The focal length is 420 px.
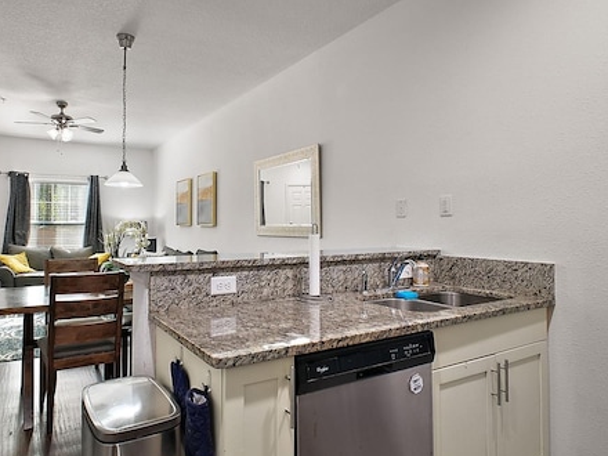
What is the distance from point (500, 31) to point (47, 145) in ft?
22.2

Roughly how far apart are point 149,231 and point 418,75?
609 cm

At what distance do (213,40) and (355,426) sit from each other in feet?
9.52

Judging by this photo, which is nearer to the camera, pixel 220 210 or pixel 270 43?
pixel 270 43

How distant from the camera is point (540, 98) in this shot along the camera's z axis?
2.13 m

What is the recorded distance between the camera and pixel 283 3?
269cm

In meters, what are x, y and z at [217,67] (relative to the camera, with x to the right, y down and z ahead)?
(-0.80, -1.48, 3.71)

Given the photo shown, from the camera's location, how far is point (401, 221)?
9.24ft

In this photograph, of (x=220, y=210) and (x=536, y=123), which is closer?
(x=536, y=123)

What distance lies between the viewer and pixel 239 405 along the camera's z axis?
1.17 metres

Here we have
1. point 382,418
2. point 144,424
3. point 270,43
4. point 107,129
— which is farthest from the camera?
point 107,129

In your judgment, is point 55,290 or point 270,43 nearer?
point 55,290

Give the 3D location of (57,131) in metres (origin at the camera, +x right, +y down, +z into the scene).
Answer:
(-2.79, -1.09, 4.38)

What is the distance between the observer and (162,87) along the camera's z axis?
13.7ft

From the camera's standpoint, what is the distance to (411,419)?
5.06 feet

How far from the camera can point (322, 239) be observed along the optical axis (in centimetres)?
346

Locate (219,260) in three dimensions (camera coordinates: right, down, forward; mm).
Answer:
(-377, 141, 1793)

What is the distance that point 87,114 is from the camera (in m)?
5.05

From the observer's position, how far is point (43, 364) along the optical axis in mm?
2371

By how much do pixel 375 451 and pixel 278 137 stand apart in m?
3.03

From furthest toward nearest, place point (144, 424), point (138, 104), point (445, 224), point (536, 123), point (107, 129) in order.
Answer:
point (107, 129)
point (138, 104)
point (445, 224)
point (536, 123)
point (144, 424)

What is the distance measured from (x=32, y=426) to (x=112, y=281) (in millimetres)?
1023

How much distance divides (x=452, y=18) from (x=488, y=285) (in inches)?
60.3
